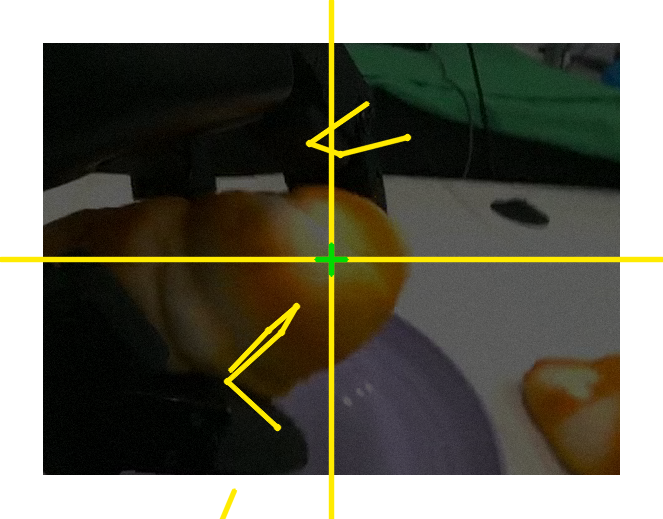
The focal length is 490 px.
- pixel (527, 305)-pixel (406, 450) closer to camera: Pixel (406, 450)
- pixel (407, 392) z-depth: 24.3 centimeters
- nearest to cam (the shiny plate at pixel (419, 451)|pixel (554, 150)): The shiny plate at pixel (419, 451)
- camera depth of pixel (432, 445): 22.1 centimeters
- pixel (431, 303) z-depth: 33.3 centimeters
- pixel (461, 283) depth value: 36.2 centimeters
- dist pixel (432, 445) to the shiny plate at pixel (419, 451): 0.6 centimeters
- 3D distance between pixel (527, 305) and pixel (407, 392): 14.9 centimeters
